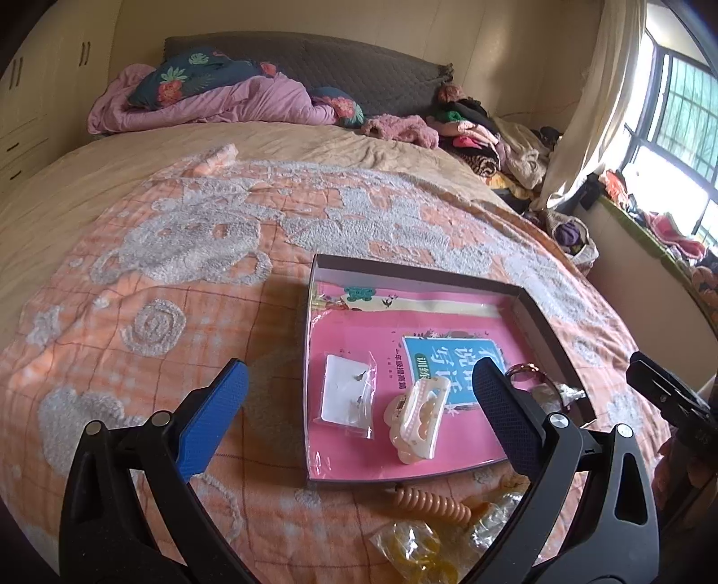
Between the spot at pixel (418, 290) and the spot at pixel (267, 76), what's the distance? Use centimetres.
162.0 centimeters

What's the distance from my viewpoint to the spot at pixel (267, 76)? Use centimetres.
120.3 centimeters

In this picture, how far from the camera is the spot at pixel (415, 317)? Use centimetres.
30.7 centimeters

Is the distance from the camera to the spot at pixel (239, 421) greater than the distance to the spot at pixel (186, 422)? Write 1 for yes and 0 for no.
1

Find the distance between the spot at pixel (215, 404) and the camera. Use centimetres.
7.7 centimeters

